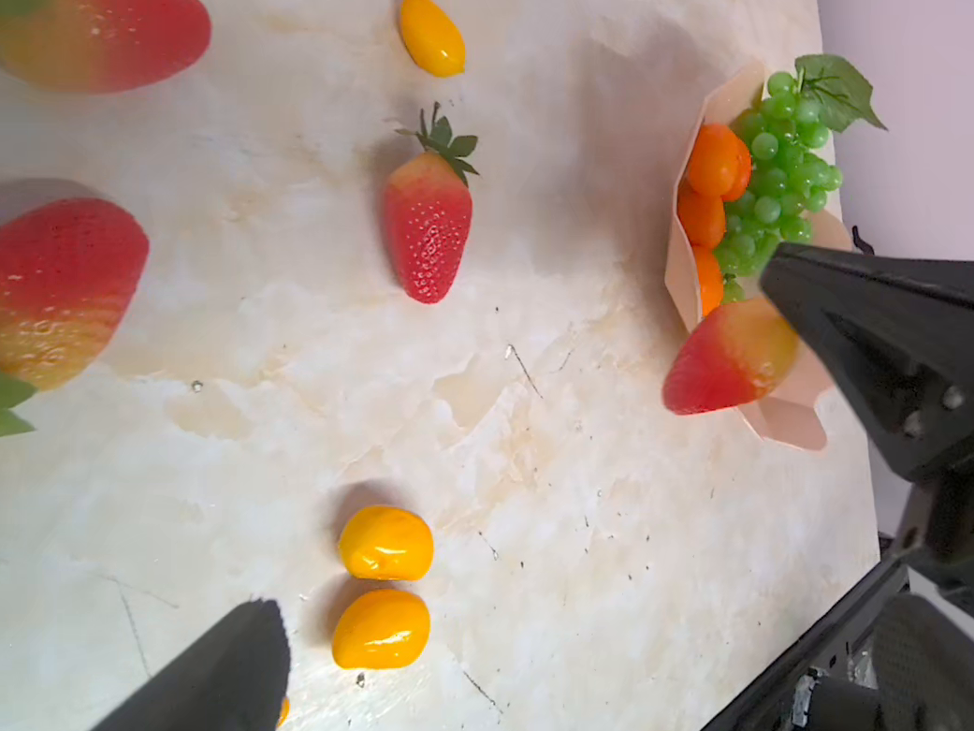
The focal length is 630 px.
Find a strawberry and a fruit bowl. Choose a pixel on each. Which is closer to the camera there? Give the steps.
Strawberry: at (426, 211), depth ≈ 25.8 cm
Fruit bowl: at (787, 421), depth ≈ 43.9 cm
Compare the depths: 25.8 < 43.9
Answer: strawberry
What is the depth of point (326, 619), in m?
0.236
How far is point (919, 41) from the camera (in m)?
0.751
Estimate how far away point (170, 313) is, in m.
0.209
